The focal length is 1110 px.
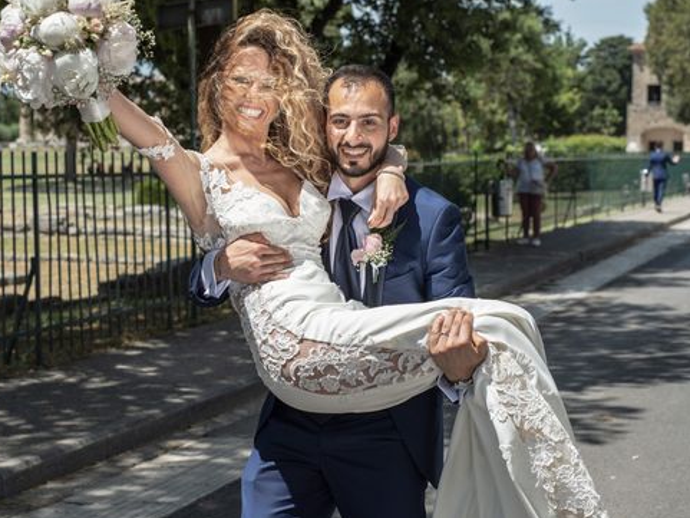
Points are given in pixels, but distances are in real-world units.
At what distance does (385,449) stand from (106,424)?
4.40m

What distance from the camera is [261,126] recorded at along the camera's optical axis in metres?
2.78

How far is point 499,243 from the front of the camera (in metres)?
20.0

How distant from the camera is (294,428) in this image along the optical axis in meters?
2.74

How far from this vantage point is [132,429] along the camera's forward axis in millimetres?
6706

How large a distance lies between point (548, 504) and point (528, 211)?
55.8ft

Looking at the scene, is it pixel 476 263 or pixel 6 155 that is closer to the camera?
pixel 476 263

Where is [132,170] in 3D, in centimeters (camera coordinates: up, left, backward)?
(83, 198, -1029)

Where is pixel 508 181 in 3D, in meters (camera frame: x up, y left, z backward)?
(1.36, -2.86, -19.59)

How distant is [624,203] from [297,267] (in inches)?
1178

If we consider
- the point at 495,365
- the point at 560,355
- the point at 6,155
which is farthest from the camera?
the point at 6,155

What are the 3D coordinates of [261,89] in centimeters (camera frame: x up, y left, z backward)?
(42, 21, -275)

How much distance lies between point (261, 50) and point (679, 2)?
7018 cm

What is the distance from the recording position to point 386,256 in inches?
105

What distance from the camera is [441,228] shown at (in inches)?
108

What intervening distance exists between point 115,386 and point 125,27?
5.67 metres

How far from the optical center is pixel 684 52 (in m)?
65.9

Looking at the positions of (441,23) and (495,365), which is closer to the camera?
(495,365)

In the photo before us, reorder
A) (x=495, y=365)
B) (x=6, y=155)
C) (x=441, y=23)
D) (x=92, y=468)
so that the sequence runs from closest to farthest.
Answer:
(x=495, y=365) < (x=92, y=468) < (x=441, y=23) < (x=6, y=155)

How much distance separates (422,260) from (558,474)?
0.60 meters

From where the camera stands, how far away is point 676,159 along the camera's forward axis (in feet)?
122

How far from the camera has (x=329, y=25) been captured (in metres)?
17.5

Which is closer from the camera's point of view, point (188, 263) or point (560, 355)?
point (560, 355)
